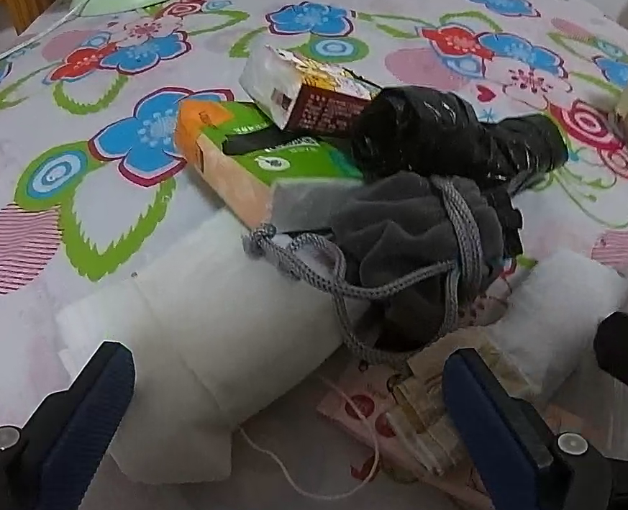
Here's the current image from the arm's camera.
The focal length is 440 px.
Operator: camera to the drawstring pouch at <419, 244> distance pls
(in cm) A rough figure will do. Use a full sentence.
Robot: From the viewpoint of this photo, the drawstring pouch at <419, 244> is 13 cm away.
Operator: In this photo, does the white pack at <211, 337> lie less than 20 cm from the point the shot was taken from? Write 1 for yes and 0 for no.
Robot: 1
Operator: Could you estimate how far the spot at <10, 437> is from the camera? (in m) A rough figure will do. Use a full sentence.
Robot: From the viewpoint of this photo, the spot at <10, 437> is 0.06 m away.
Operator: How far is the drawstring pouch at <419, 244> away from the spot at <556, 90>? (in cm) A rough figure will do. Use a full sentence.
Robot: The vector from the drawstring pouch at <419, 244> to the spot at <556, 90> has a length of 22 cm.
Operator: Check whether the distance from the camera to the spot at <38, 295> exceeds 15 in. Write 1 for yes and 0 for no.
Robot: 0
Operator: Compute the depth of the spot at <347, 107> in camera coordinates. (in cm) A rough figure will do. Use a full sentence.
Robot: The distance between the lens and the spot at <347, 107> is 17 cm.
